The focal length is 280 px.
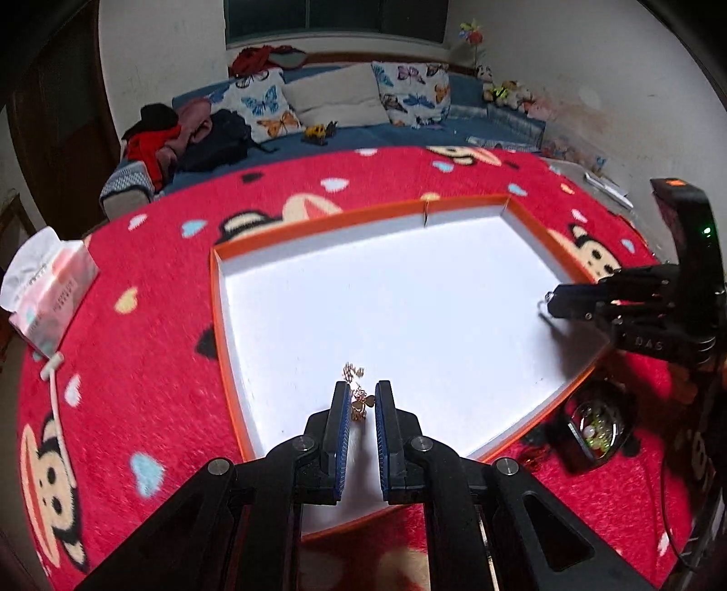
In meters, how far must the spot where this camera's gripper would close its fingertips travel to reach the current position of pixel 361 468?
0.05

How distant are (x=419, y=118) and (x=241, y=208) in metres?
1.73

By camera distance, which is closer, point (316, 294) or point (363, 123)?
point (316, 294)

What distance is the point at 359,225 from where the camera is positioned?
223 mm

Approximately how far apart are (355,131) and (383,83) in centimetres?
47.1

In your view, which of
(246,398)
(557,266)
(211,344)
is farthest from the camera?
(557,266)

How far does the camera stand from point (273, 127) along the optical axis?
116.4 centimetres

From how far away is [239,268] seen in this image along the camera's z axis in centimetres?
20.0

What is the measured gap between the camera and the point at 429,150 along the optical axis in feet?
1.24

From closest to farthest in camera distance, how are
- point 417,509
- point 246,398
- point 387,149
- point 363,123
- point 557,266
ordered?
point 417,509, point 246,398, point 557,266, point 387,149, point 363,123

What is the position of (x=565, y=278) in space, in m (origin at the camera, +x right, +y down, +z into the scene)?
(0.204, -0.038, 0.229)

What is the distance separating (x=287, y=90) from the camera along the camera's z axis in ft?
3.75

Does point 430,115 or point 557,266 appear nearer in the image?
point 557,266

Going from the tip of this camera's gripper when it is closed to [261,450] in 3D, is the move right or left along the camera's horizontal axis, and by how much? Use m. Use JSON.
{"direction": "left", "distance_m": 0.056}

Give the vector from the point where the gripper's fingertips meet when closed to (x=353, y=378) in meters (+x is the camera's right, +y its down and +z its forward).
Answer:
(-0.006, 0.003, 0.035)

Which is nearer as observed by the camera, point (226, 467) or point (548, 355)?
point (226, 467)

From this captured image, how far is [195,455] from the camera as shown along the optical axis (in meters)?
0.13

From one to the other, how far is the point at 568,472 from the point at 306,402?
0.19m

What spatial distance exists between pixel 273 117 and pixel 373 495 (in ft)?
5.38

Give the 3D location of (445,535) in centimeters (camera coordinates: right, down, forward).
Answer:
(1.7, 4.5, 4.3)

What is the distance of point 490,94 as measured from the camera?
156.0cm

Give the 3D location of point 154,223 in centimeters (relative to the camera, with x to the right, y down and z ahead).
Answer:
(-25.5, -11.3, 25.5)

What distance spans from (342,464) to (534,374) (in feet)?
0.53

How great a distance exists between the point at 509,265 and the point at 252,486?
0.852 feet

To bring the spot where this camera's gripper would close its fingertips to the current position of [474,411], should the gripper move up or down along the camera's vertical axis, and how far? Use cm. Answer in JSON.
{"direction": "down", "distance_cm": 2.5}

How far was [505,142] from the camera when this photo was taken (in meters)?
1.35

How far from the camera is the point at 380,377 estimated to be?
0.17m
